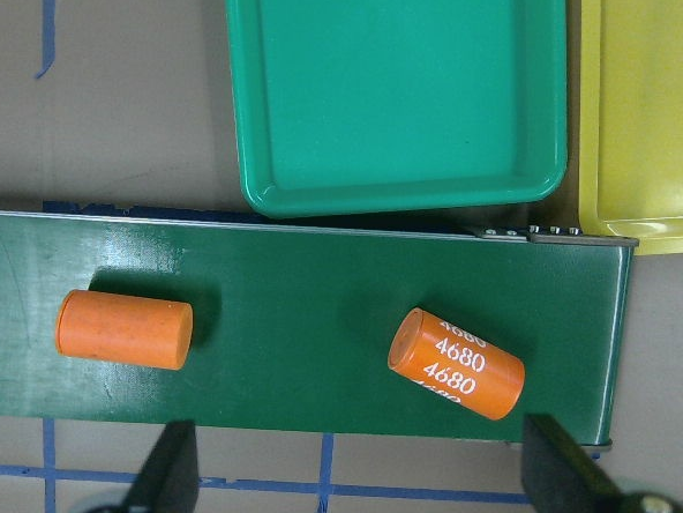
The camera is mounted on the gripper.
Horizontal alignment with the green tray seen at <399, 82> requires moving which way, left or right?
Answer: Right, judging by the image.
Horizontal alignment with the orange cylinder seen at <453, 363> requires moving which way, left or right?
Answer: Right, judging by the image.
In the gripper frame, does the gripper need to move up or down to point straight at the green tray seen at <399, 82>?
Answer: Move up.
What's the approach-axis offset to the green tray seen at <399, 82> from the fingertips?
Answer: The green tray seen at <399, 82>: 28.5 centimetres.
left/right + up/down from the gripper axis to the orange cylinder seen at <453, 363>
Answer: You'd move 8.1 centimetres right and 5.1 centimetres down.
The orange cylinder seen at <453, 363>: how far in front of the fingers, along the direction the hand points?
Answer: Still 20.1 centimetres.
